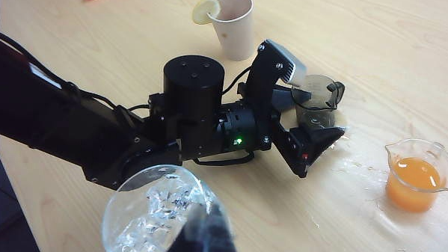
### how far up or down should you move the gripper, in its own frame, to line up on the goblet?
113 millimetres down.

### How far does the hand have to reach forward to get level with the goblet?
82 millimetres.

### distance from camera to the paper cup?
509 millimetres.

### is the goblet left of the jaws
Yep.

